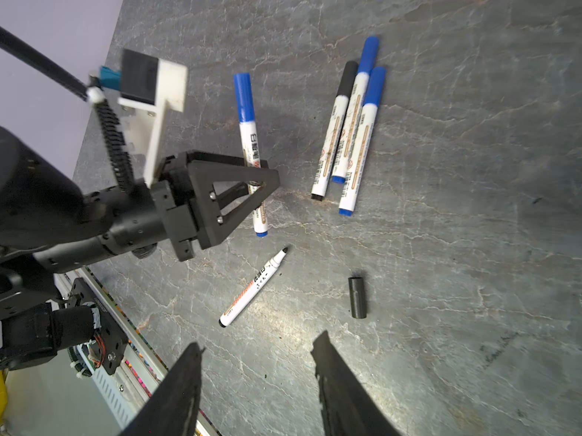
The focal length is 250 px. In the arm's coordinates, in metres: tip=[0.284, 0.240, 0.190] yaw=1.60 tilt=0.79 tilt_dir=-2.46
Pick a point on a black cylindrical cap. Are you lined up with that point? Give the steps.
Black cylindrical cap: pixel (357, 297)
Where the gripper would land if it went straight down: (348, 292)
Gap right in the image ≈ 0.009 m
Gap up in the image ≈ -0.003 m
Image right, in the arm's axes = (cos(yaw), sin(yaw)) = (cos(1.60), sin(1.60)) = (-0.029, 1.000)
Image up, in the arm's axes = (-sin(yaw), cos(yaw)) = (-1.000, -0.029)
Move = gap right × image right + gap up × image up = 0.009 × (-0.029, 1.000) + (-0.003) × (-1.000, -0.029) = (0.003, 0.009) m
Goal = tip + move = (0.284, 0.240) + (0.003, 0.009) = (0.287, 0.249) m
Length of the move = √(0.003² + 0.009²) = 0.009 m
Lined up (within 0.02 m)? 0.009 < 0.02, so yes
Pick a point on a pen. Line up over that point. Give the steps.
Pen: pixel (350, 68)
Where the gripper would land if it went straight down: (348, 292)
Gap right in the image ≈ 0.012 m
Gap up in the image ≈ 0.211 m
Image right, in the arm's axes = (cos(yaw), sin(yaw)) = (cos(1.60), sin(1.60)) = (-0.029, 1.000)
Image up, in the arm's axes = (-sin(yaw), cos(yaw)) = (-1.000, -0.029)
Move = gap right × image right + gap up × image up = 0.012 × (-0.029, 1.000) + 0.211 × (-1.000, -0.029) = (-0.211, 0.006) m
Goal = tip + move = (0.284, 0.240) + (-0.211, 0.006) = (0.073, 0.246) m
Length of the move = √((-0.211)² + 0.006²) = 0.211 m
Lined up before moving (within 0.02 m)? 0.211 ≥ 0.02, so no
